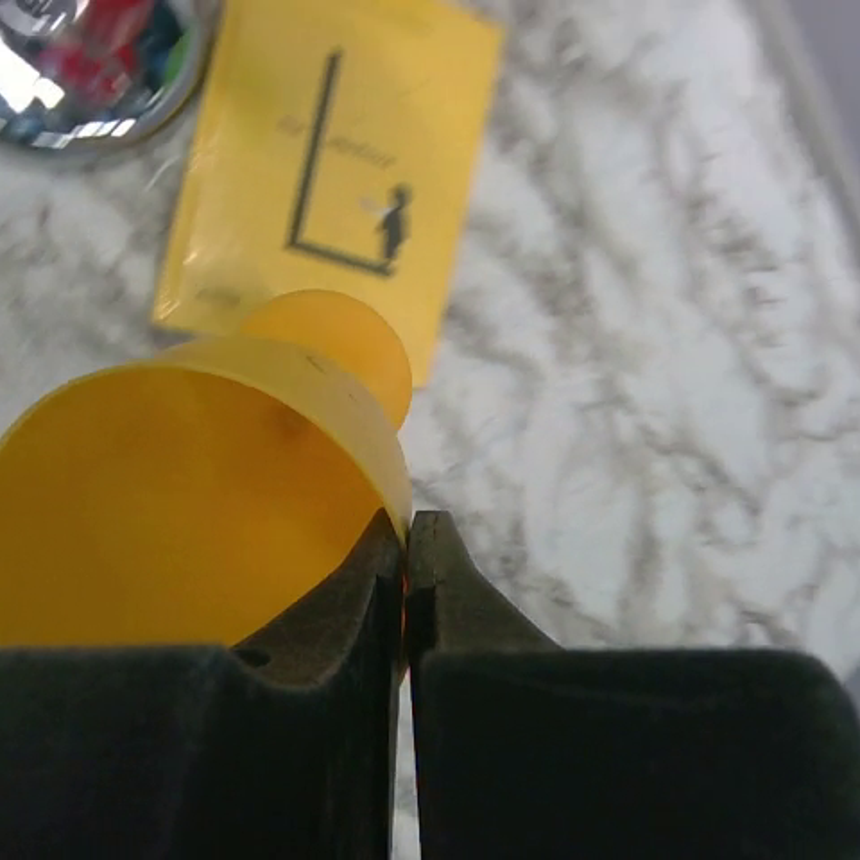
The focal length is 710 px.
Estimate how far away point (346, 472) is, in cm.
18.8
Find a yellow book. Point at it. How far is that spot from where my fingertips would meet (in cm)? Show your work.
Where the fingertips would meet: pixel (411, 520), depth ≈ 14.9 cm
Yellow book: pixel (343, 120), depth ≈ 37.5 cm
Ahead = object depth − fingertip depth = 37.5 − 14.9 = 22.6 cm
Right of the fingertips ≈ -4.7 cm
Down from the fingertips ≈ -18.5 cm
Distance = √(ahead² + right² + down²) = √(22.6² + (-4.7)² + (-18.5)²) = 29.6 cm
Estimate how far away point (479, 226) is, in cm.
42.3
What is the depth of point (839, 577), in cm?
55.1
